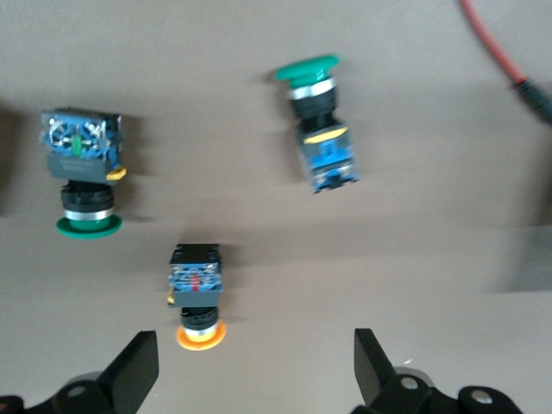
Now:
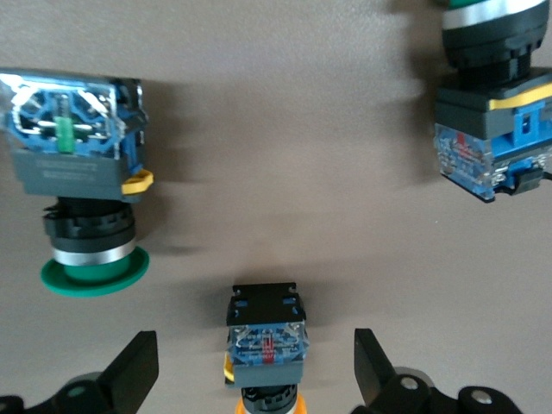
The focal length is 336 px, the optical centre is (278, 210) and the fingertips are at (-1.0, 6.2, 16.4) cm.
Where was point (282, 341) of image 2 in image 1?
[203, 275]
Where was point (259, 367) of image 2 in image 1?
[189, 293]
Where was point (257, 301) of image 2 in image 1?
[190, 252]
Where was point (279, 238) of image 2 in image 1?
[205, 213]
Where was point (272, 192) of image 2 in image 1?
[201, 184]
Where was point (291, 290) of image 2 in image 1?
[214, 247]
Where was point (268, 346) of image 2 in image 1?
[195, 279]
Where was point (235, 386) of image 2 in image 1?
[174, 307]
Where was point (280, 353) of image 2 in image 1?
[203, 283]
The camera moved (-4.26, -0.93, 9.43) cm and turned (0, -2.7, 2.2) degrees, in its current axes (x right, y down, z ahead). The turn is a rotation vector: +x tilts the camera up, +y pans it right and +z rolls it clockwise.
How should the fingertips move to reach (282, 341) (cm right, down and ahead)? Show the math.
Match in image 1: (203, 275)
Lens distortion: small
With the camera's turn undone = (203, 275) rotated by (0, 2.7, -2.2) degrees = (222, 277)
Disparity in y = 277 - 341 = -64 px
Pixels from centre = 277 - 210 = 67 px
Depth = (focal length * move down - pixels from centre * move ahead) / disparity = (336 * (-0.93) - 67 * 9.43) / (-64) = (-312.48 - 631.81) / (-64) = -944.29 / (-64) = 14.8 cm
Right of the camera = (x - centre x) * depth / focal length = (282 - 278) * 14.8 / 336 = 0.2 cm
Down from the camera = (y - centre y) * depth / focal length = (341 - 210) * 14.8 / 336 = 5.8 cm
From the fingertips = (right, down, depth) - fingertips = (0.2, 5.8, 14.8) - (-1.0, 6.2, 16.4) = (1.2, -0.4, -1.6) cm
Would closing now pinch that exact spot? yes
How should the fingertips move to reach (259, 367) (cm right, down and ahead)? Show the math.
Match in image 1: (189, 293)
Lens distortion: small
With the camera's turn undone = (189, 293) rotated by (0, 2.7, -2.2) degrees = (209, 295)
Disparity in y = 295 - 367 = -72 px
Pixels from centre = 295 - 210 = 85 px
Depth = (focal length * move down - pixels from centre * move ahead) / disparity = (336 * (-0.93) - 85 * 9.43) / (-72) = (-312.48 - 801.55) / (-72) = -1114.03 / (-72) = 15.5 cm
Right of the camera = (x - centre x) * depth / focal length = (259 - 278) * 15.5 / 336 = -0.9 cm
Down from the camera = (y - centre y) * depth / focal length = (367 - 210) * 15.5 / 336 = 7.2 cm
From the fingertips = (right, down, depth) - fingertips = (-0.9, 7.2, 15.5) - (-1.0, 6.2, 16.4) = (0.1, 1.0, -0.9) cm
Would closing now pinch that exact spot? yes
